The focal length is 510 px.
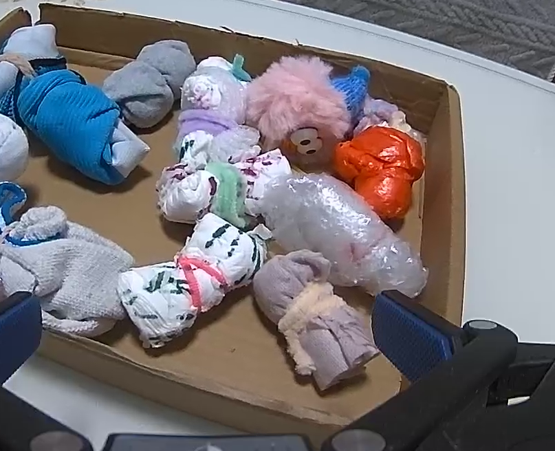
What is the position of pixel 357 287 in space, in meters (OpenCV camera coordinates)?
(0.037, 0.029, 0.234)

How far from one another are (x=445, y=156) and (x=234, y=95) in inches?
4.71

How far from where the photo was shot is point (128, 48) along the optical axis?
1.129 ft

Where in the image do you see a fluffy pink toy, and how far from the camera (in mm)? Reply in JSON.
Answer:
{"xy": [300, 108], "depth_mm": 265}

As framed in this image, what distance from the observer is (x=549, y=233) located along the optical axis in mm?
298

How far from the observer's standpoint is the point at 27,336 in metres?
0.113

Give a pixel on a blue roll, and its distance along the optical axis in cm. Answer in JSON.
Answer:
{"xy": [73, 122], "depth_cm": 25.2}

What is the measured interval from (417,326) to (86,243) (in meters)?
0.146

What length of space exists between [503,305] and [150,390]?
190mm

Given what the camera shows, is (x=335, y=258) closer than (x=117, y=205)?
Yes

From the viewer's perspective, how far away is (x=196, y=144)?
25.8 centimetres

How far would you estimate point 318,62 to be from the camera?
286 mm

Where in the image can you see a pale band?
(311, 306)

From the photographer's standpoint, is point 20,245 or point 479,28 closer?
point 20,245

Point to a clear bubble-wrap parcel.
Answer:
[341, 232]

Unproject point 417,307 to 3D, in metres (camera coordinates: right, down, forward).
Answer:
(0.034, 0.020, 0.120)

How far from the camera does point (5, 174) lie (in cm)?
22.7

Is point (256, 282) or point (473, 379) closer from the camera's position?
point (473, 379)

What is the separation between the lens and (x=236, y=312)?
243mm

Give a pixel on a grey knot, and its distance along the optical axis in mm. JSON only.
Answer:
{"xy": [148, 84], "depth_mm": 293}

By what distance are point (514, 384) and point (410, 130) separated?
0.770 ft

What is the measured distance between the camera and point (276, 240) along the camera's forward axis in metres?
0.243
